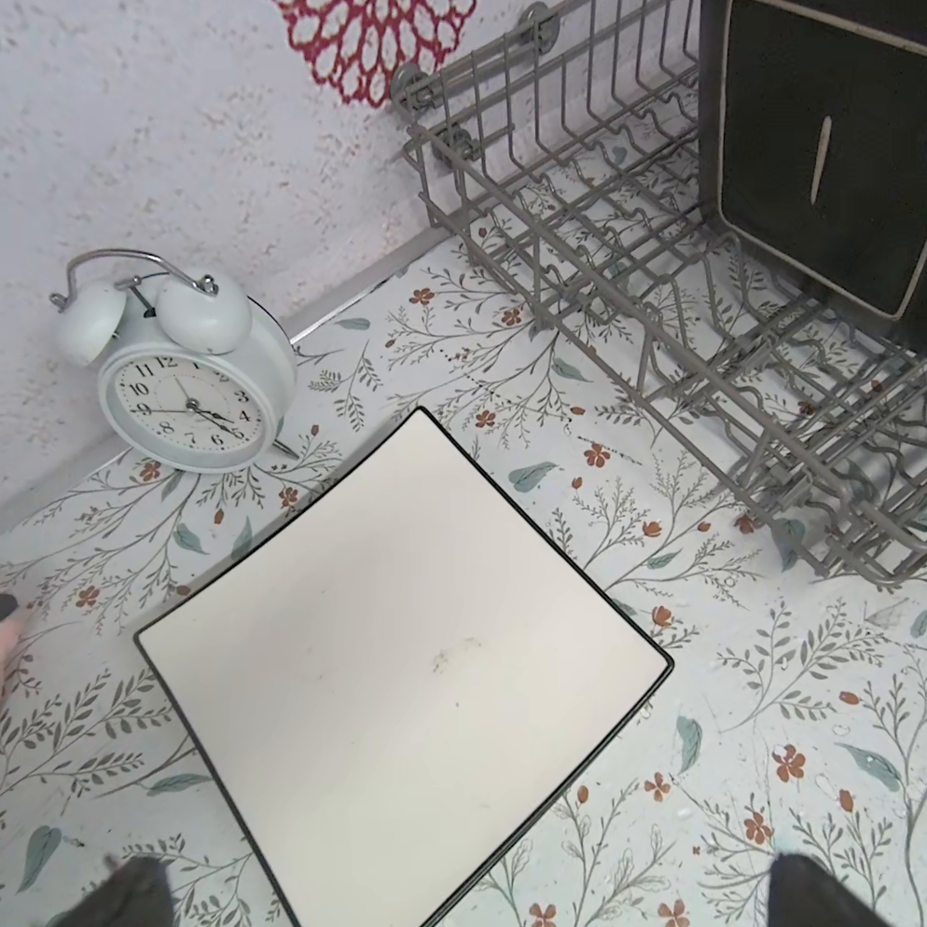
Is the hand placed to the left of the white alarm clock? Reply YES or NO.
NO
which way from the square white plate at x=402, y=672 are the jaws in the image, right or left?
right
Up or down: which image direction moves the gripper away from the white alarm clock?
down
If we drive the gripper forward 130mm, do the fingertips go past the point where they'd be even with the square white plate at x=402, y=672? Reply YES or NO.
NO
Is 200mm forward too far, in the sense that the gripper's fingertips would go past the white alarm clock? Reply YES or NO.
NO
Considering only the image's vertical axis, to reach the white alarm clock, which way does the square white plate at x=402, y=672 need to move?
up
